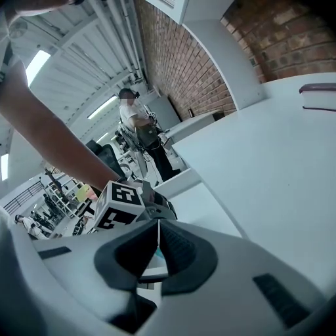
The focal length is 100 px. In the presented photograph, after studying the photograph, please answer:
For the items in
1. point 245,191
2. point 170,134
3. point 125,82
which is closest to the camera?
point 245,191

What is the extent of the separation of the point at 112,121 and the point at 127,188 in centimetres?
437.2

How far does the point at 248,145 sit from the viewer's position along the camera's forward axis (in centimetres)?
14.7

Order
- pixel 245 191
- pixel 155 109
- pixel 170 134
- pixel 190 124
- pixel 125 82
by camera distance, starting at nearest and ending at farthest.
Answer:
pixel 245 191, pixel 190 124, pixel 170 134, pixel 155 109, pixel 125 82

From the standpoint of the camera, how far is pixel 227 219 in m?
0.239

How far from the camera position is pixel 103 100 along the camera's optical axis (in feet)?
8.326

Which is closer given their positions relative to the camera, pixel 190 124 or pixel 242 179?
pixel 242 179

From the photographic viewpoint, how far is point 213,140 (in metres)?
0.245

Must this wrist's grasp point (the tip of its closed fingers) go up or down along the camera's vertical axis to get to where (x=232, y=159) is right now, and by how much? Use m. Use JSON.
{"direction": "up", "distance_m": 0.069}

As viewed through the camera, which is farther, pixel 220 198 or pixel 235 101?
pixel 235 101

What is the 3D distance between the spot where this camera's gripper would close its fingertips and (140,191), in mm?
98

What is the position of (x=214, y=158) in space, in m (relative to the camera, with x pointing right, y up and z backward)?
(0.085, 0.017, -0.173)

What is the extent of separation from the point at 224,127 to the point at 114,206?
0.360 meters

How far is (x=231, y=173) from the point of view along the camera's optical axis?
4.79 inches

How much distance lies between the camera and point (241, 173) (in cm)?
11.2

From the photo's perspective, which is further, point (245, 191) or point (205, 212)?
point (205, 212)

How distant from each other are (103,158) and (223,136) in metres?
1.140

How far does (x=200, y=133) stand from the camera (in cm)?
36.3

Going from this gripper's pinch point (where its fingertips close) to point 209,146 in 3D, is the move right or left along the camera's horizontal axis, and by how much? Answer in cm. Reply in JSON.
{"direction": "right", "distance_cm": 11.6}

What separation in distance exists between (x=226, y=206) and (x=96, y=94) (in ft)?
11.991

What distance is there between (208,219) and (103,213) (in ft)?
0.921

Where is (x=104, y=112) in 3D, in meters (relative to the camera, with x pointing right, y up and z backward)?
(-2.480, 2.245, -3.209)

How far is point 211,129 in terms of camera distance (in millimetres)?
339

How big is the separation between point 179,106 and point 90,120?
11.087 feet

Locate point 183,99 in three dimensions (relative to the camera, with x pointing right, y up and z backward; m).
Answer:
(0.285, 1.185, -1.531)

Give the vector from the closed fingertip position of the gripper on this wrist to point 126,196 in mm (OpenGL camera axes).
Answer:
(-51, 7, -47)

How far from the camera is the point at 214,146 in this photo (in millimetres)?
214
